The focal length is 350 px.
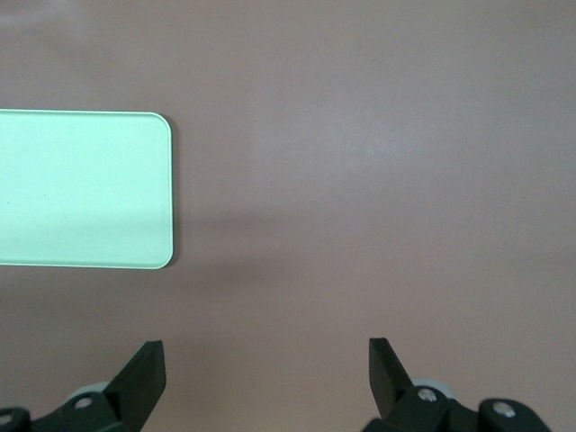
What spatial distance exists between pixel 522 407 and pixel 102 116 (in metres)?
0.654

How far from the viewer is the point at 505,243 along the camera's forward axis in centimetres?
59.4

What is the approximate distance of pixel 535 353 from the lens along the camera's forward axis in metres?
0.617

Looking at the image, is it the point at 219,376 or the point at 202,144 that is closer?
the point at 202,144

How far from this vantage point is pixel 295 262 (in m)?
0.606

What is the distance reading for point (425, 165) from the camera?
1.908 ft

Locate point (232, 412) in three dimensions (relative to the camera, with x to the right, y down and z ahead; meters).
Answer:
(-0.107, 0.363, 0.642)

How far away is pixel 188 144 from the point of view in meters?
0.586

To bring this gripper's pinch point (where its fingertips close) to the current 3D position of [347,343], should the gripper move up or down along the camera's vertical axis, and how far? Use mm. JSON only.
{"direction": "down", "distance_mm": 165}

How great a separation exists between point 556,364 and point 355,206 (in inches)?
18.18

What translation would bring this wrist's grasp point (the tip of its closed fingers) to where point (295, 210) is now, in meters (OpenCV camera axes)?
(0.020, -0.072, 0.432)

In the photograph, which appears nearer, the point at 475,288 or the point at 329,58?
the point at 329,58

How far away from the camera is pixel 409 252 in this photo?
60.0 cm

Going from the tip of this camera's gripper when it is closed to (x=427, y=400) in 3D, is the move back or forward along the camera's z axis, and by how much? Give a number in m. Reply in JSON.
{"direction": "back", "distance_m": 0.063}

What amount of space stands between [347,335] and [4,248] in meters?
0.625

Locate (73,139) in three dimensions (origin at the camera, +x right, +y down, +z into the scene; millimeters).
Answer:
(-367, -133, 584)

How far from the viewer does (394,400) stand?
11.5 cm

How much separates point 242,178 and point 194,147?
9.6 cm

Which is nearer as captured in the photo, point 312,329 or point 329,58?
point 329,58

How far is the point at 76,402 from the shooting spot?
102 mm

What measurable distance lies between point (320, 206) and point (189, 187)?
0.743ft

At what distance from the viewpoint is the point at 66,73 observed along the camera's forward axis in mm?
576

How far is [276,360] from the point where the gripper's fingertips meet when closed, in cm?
50.5

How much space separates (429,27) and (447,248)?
0.365 meters

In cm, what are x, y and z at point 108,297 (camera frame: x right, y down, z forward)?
(-32.6, 14.4, 62.1)
